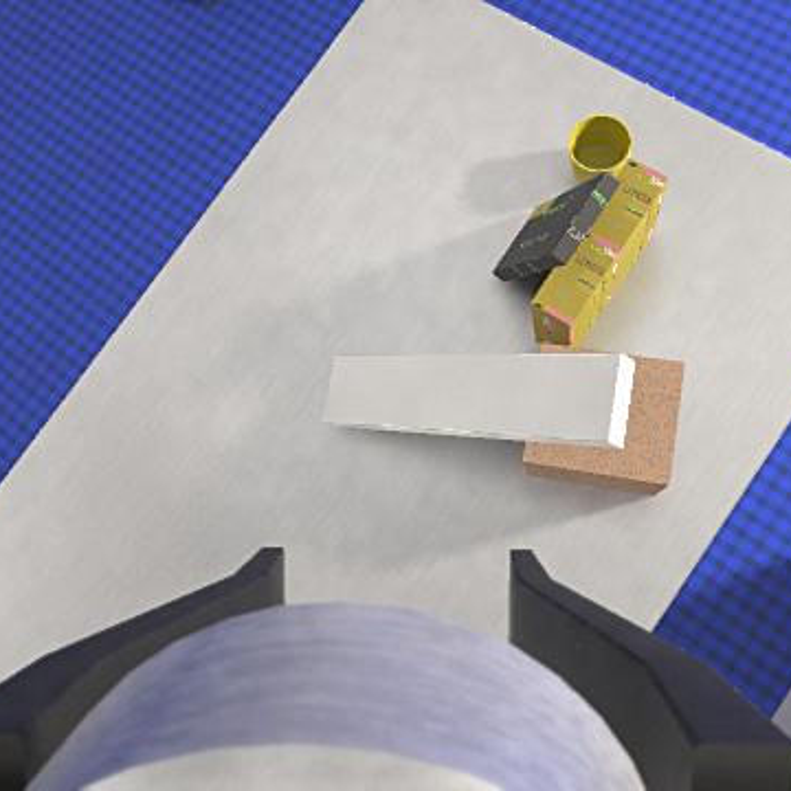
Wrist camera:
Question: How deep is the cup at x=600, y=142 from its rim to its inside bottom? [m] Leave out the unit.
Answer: 0.035

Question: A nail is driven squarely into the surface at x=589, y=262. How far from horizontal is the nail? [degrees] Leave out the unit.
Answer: 90

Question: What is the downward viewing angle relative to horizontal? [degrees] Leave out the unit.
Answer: 73

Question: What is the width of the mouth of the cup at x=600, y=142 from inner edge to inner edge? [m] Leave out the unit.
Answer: 0.046

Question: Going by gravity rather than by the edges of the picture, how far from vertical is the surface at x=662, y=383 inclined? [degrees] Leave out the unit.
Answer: 90

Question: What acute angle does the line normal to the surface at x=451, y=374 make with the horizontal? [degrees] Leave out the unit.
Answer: 61

